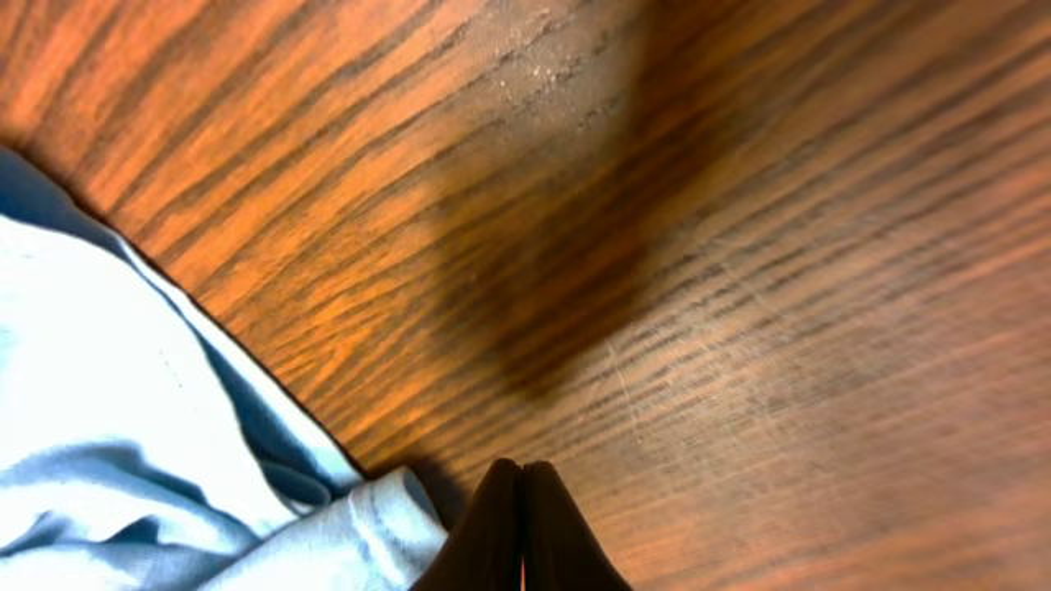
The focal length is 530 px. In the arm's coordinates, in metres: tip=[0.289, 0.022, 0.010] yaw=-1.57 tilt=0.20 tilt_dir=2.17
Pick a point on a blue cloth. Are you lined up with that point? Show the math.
Blue cloth: at (181, 486)
Going straight down, the gripper lands at: (534, 419)
Gap right in the image ≈ -0.089 m
Gap up in the image ≈ -0.032 m
Image right, in the arm's axes = (cos(yaw), sin(yaw)) = (cos(-1.57), sin(-1.57)) = (0.001, -1.000)
Image up, in the arm's axes = (-sin(yaw), cos(yaw)) = (1.000, 0.001)
Move = gap right · image right + gap up · image up = -0.089 · (0.001, -1.000) + (-0.032) · (1.000, 0.001) = (-0.032, 0.089) m
Target = tip + move = (0.289, 0.022) + (-0.032, 0.089) = (0.257, 0.111) m
Distance to move = √((-0.032)² + 0.089²) = 0.095 m
Lined up (within 0.02 m)? 0.095 ≥ 0.02, so no
